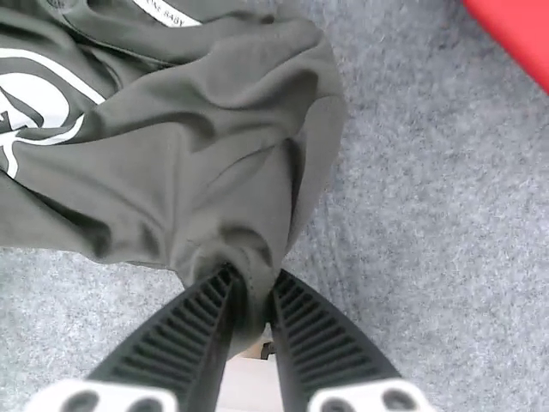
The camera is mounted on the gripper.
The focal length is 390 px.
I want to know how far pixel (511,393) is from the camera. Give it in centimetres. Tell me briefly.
From the lens, pixel (511,393) is about 24.2cm away.
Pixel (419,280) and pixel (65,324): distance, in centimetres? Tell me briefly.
The direct distance between pixel (419,280) and pixel (65,324) works out to 22.2cm.
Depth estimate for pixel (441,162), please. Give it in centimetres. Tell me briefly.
Pixel (441,162) has a depth from the camera of 22.6cm.
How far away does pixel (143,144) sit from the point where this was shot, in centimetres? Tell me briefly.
The camera is separated from pixel (143,144) by 18.2cm.
